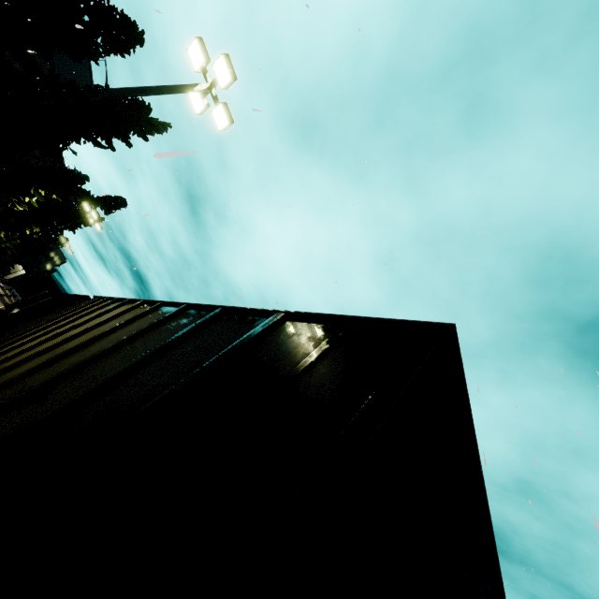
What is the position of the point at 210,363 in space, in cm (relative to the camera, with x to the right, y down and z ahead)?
(-72, 52, 243)

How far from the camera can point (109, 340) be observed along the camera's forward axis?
15.0 ft

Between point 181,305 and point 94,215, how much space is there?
87.8 ft

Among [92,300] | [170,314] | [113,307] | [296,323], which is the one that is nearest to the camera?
[296,323]

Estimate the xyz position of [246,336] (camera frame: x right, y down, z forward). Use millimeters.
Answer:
(-473, 331, 2678)

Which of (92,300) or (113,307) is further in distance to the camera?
(92,300)

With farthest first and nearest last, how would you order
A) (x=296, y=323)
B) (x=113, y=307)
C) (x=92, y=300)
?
(x=92, y=300) → (x=113, y=307) → (x=296, y=323)

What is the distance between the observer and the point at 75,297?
13.5 metres

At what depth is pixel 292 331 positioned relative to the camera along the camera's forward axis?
263 cm

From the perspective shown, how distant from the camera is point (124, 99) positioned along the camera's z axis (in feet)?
62.5

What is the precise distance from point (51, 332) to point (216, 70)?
8622mm

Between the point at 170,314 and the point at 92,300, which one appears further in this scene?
the point at 92,300

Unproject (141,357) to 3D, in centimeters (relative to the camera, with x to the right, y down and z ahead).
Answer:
(-165, 60, 312)

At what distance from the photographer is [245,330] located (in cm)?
302

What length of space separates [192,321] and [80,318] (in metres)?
5.28

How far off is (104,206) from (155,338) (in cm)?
4838

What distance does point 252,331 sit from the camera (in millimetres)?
2730

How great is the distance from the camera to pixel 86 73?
22.2 metres

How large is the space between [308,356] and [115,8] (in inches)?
745

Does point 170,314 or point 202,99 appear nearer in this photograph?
point 170,314

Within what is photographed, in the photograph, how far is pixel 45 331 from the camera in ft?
22.8

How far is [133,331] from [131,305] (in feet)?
6.47

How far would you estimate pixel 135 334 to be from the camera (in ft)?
13.3
